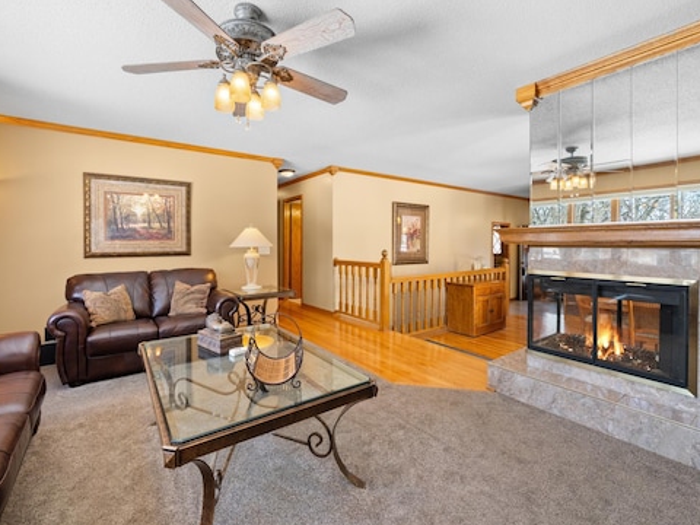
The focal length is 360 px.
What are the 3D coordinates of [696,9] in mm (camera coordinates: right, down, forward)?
(1786, -1318, 1900)

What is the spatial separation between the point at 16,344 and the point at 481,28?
332cm

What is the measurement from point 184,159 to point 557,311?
4264mm

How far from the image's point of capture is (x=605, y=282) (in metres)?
2.61

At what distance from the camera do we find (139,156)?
394cm

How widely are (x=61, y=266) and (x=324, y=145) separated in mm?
3178

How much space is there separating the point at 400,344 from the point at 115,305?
2938 mm

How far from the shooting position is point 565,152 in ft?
8.85

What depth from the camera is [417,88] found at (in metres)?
2.77

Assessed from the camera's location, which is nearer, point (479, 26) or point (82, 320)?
point (479, 26)

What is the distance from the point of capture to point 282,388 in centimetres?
178

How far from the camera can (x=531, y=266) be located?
3.01 meters

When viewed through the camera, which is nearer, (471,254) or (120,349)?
(120,349)

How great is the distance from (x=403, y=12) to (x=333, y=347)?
3.20 m

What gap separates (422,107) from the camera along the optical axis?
317cm

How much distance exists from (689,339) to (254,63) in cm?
297

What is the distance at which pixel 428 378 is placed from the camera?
3.16 metres

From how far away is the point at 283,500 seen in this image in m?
1.68

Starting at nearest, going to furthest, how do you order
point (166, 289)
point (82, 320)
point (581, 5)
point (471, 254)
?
point (581, 5)
point (82, 320)
point (166, 289)
point (471, 254)

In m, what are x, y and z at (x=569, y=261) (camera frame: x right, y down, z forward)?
(1.63, -0.01, 2.77)

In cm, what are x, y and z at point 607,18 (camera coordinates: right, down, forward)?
(138, -132, 195)

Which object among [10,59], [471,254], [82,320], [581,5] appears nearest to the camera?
[581,5]

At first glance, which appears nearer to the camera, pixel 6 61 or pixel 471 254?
pixel 6 61
